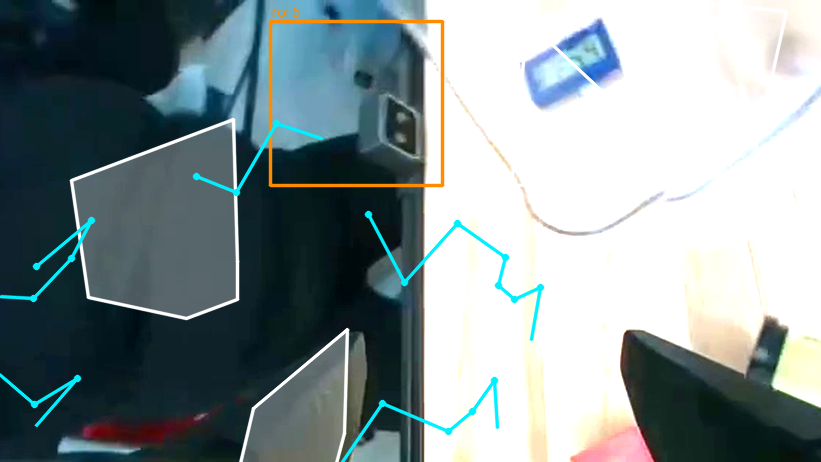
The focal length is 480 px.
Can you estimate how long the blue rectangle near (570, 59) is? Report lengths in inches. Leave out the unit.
2.4
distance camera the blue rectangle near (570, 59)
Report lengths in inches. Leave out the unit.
12.7
